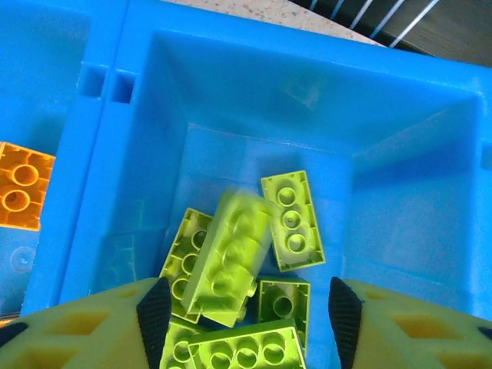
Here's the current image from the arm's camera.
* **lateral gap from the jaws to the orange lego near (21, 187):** left 13.8 centimeters
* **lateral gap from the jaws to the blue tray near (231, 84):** left 1.0 centimeters
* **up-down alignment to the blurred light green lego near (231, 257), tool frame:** down 3.6 centimeters
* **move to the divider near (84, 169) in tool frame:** left 5.7 centimeters, then up 3.1 centimeters, then forward 2.5 centimeters
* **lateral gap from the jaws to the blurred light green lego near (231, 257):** left 1.0 centimeters
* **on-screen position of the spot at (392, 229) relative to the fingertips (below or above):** above
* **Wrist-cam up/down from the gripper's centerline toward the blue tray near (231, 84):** up
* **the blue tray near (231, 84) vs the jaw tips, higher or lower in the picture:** higher
